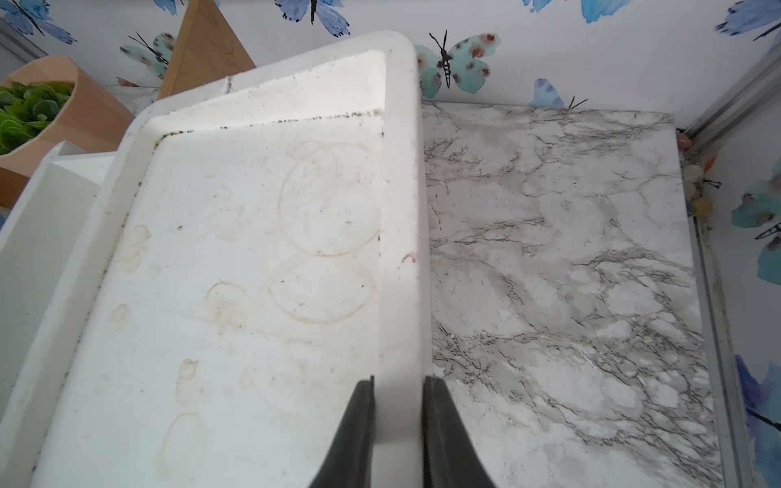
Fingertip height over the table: 25.9 cm
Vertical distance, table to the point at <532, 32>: 9.9 cm
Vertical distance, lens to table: 36.4 cm
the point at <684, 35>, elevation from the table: 9.9 cm
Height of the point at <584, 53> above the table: 7.6 cm
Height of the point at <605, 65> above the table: 6.1 cm
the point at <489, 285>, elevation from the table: 0.0 cm
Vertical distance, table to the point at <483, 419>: 0.0 cm
